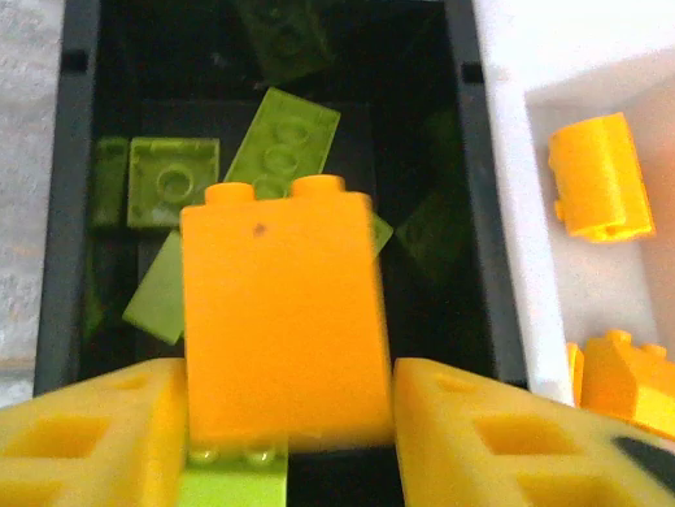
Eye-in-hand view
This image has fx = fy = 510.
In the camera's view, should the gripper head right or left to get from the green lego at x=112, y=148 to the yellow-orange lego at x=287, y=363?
right

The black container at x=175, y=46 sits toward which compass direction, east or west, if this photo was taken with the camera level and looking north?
west

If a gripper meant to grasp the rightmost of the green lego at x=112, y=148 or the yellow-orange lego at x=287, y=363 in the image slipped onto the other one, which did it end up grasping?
the green lego

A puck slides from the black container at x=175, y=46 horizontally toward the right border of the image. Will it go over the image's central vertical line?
yes

